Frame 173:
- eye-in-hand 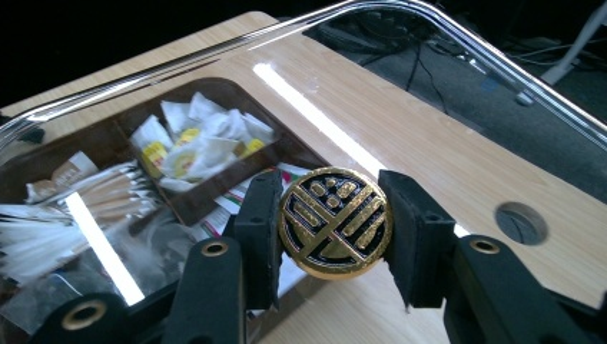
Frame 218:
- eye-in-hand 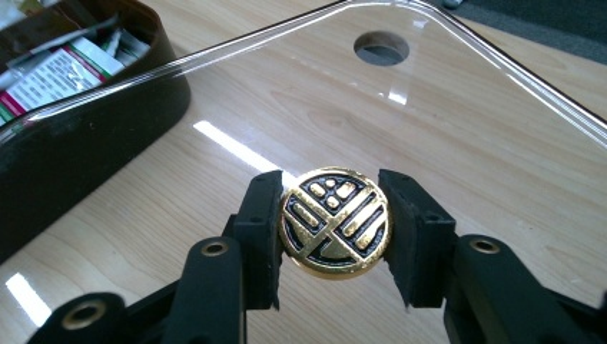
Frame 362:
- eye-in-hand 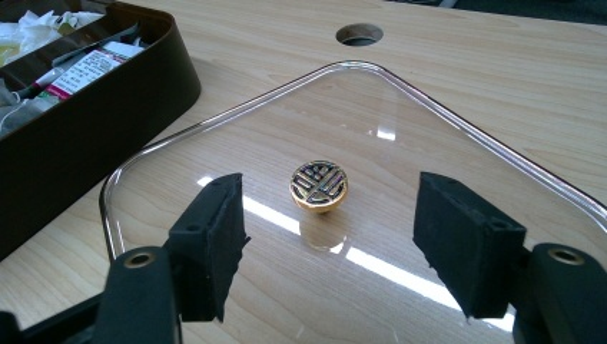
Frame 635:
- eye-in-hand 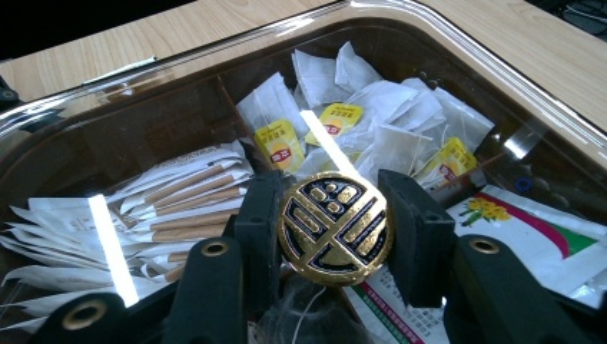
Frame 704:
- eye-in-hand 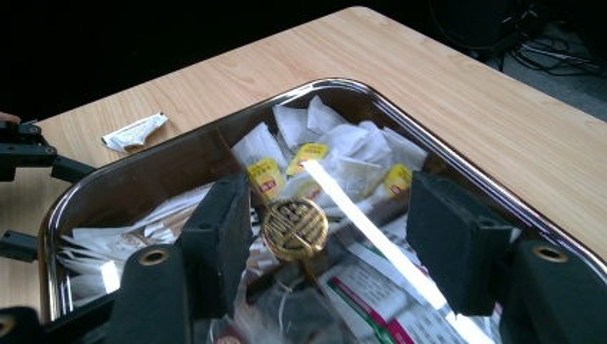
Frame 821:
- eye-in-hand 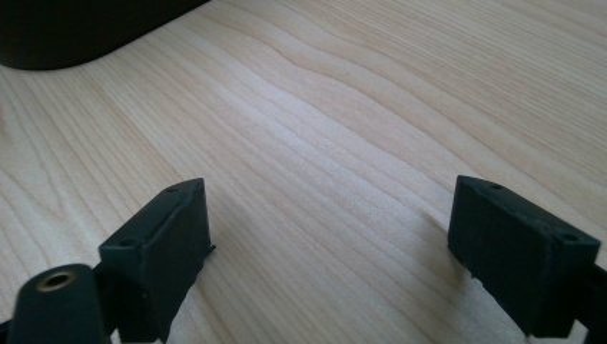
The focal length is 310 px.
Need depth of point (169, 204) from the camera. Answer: 7.3 cm.
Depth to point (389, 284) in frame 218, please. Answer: 18.0 cm.
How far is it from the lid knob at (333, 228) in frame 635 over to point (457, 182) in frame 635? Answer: 9.3 cm.
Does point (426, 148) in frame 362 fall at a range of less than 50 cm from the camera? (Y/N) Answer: Y.
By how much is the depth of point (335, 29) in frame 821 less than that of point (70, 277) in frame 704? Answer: 2.4 cm.
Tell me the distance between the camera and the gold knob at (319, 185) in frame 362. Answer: 17.5 cm.
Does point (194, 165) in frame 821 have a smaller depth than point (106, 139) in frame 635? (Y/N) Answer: Y.
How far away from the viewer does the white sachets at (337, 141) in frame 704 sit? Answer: 23.3 cm.
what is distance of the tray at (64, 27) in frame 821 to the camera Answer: 12.5 cm.
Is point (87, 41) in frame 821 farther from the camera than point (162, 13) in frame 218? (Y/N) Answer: N.
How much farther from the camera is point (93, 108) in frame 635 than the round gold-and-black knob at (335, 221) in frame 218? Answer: 7.5 cm.
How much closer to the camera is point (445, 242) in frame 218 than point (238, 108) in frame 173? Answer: 27.5 cm.
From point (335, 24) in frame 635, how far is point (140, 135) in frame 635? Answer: 14.0 cm.
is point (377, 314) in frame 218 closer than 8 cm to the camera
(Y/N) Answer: N.
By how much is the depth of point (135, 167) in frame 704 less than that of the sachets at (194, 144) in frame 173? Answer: 7.8 cm.
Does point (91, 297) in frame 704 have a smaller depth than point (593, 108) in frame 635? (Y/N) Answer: Y.
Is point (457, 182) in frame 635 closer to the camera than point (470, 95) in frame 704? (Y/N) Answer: Y.
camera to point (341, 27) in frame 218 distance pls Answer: 30.2 cm.
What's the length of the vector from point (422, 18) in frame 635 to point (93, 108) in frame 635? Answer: 19.7 cm.
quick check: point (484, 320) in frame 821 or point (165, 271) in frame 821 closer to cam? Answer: Point (165, 271) in frame 821.
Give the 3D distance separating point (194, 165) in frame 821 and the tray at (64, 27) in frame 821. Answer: 8.0 cm.
